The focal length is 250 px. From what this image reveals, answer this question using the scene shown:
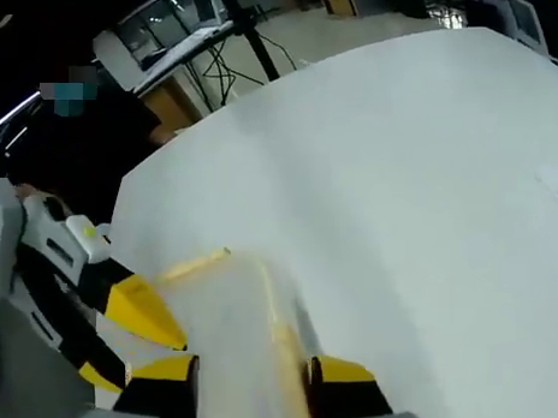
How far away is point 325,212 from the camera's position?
23.8cm

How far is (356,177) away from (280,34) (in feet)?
15.044

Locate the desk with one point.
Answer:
(419, 192)

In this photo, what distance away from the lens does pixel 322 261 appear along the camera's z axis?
0.680 feet

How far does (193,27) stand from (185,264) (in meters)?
6.274

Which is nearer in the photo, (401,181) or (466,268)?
(466,268)

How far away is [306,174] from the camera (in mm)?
278

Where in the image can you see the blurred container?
(243,326)

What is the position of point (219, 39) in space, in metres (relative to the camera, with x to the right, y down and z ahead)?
(-0.116, -0.378, 0.453)

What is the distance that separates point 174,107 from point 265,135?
1654mm

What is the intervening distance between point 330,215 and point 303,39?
3784mm

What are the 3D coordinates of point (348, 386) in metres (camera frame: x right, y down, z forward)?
(0.028, 0.064, 0.074)

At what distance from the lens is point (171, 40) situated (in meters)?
4.483

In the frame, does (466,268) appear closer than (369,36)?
Yes

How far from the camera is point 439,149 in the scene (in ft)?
0.768

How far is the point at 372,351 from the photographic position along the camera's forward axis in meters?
0.148

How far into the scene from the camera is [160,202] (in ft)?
1.178

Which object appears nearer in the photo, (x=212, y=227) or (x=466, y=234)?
(x=466, y=234)

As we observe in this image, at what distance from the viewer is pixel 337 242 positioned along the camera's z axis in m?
0.214
